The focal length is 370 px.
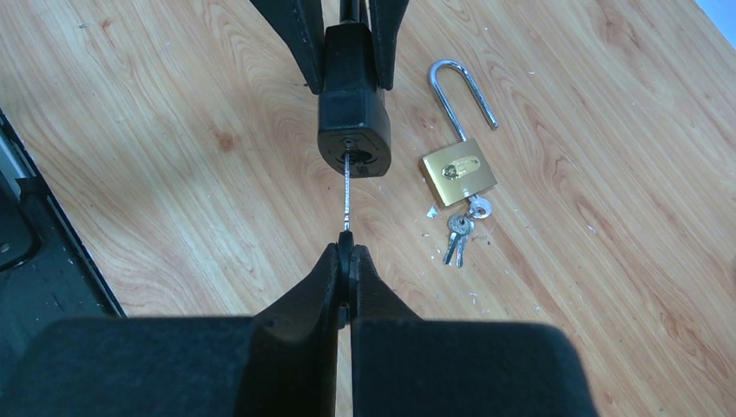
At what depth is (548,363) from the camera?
0.103 feet

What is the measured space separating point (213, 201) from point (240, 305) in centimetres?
7.8

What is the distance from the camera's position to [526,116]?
361 mm

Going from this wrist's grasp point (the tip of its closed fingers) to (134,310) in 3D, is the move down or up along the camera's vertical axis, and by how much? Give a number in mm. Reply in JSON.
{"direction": "down", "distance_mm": 49}

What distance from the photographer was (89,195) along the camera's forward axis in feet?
0.833

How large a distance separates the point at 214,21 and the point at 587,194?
370mm

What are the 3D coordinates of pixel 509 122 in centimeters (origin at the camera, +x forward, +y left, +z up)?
(35.4, -13.8, 7.9)

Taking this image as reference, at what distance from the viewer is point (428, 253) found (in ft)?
0.989

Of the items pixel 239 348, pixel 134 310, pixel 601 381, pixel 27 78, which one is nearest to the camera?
pixel 239 348

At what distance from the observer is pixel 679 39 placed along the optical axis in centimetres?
44.5

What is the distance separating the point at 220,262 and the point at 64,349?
24.5 cm

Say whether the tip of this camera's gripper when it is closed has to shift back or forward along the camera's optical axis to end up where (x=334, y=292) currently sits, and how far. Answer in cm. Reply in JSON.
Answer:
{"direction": "back", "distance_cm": 5.4}

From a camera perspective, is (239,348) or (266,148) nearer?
(239,348)

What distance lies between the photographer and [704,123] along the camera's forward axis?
0.419 meters

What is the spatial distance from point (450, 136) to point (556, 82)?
145 millimetres

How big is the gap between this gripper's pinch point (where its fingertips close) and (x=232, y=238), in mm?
150

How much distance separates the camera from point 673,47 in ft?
1.442

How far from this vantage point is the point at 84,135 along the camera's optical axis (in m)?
0.263

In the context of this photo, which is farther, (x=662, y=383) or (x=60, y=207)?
(x=662, y=383)

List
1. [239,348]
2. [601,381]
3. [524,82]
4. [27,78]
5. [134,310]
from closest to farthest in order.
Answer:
[239,348], [134,310], [27,78], [601,381], [524,82]

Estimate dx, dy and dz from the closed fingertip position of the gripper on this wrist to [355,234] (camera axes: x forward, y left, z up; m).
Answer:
(0.142, 0.001, -0.002)

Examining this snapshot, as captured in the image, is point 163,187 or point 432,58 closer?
point 163,187

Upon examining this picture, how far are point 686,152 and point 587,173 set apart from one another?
0.464 feet

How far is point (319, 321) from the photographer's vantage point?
75 millimetres

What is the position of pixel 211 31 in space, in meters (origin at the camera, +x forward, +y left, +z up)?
(0.306, 0.127, 0.144)

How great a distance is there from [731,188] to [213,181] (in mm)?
526

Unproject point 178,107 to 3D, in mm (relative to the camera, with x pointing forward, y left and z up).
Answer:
(284, 142, 76)
